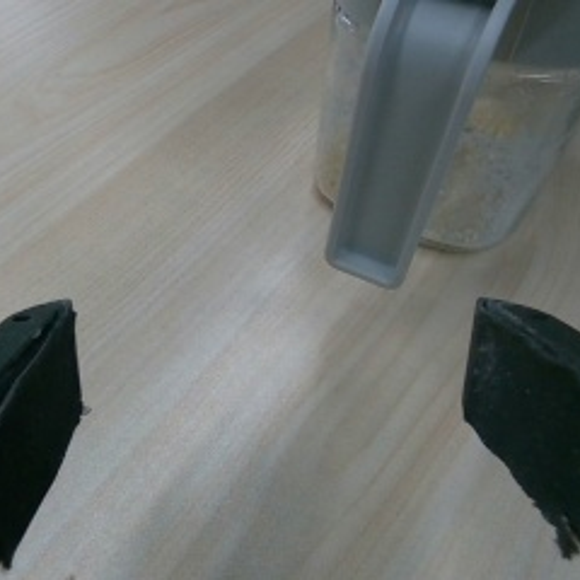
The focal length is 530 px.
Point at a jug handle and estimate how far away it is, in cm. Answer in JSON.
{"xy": [433, 42], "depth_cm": 10.2}
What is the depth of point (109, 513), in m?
0.13
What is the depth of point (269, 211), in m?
0.19
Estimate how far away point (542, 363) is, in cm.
7.4
